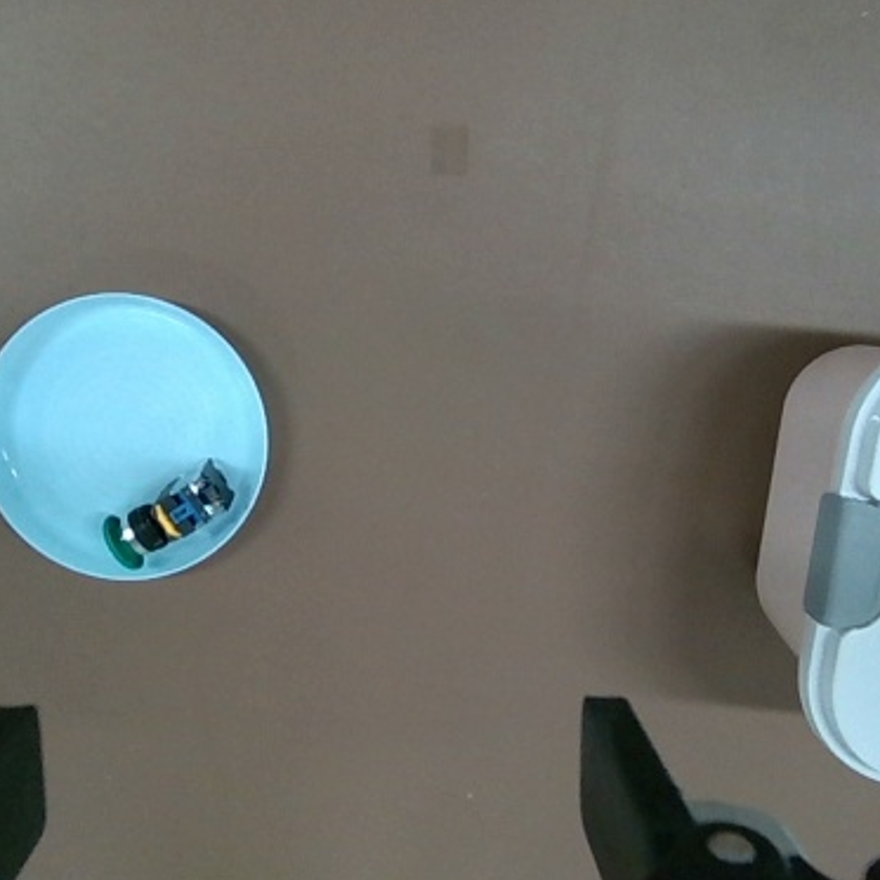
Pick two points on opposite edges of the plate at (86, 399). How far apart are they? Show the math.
Real span: about 18.2 cm
Edge pixels: (121, 293), (121, 579)
Span in pixels = 579 - 293 = 286 px
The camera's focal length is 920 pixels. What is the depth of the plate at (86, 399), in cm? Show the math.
Distance from the camera = focal length * real span / span in pixels = 920 * 18.2 / 286 = 58.5 cm
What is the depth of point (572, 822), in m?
0.626
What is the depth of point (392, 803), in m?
0.626
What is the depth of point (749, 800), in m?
0.622
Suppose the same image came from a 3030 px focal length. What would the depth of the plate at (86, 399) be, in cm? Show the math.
Distance from the camera = focal length * real span / span in pixels = 3030 * 18.2 / 286 = 192.8 cm
